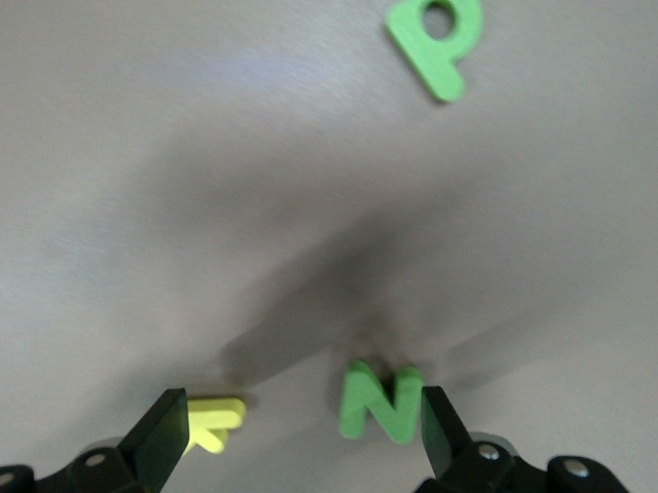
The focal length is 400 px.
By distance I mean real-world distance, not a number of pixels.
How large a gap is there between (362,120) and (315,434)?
12.6 centimetres

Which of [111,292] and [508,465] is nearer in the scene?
[508,465]

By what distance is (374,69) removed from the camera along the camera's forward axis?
0.405 ft

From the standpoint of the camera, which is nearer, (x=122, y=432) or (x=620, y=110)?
(x=620, y=110)

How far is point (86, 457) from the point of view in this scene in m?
0.102

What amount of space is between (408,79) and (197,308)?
109 mm

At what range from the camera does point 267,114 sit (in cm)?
12.8

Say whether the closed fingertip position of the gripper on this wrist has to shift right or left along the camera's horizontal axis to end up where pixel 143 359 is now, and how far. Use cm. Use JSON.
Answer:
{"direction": "left", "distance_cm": 6.3}

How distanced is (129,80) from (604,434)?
222 mm

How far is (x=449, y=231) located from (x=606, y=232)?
0.055m

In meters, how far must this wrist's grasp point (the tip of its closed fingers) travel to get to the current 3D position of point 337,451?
0.029

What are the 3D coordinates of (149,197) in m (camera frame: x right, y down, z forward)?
(-0.063, -0.017, 0.137)

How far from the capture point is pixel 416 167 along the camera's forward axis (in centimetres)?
13.3

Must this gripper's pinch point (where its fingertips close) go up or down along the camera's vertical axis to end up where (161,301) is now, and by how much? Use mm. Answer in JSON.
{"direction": "up", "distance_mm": 40}

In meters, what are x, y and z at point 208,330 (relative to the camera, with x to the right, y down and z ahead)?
(-0.047, 0.031, 0.151)

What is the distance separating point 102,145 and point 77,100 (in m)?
0.015

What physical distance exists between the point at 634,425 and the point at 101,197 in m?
0.223

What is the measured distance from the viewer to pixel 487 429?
16.3 centimetres

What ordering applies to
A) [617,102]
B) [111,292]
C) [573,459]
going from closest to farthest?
[573,459], [617,102], [111,292]

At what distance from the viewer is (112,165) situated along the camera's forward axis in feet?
0.439

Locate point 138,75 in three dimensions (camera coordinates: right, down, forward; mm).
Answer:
(-61, -55, 125)

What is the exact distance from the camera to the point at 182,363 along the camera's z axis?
156 millimetres

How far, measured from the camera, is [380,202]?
0.137 metres

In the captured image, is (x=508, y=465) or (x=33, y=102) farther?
(x=33, y=102)

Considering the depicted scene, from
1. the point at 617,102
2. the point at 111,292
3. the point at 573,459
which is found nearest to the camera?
the point at 573,459

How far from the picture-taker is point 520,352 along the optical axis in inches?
5.99

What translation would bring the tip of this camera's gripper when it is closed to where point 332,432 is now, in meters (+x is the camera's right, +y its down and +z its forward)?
(0.011, 0.017, 0.000)
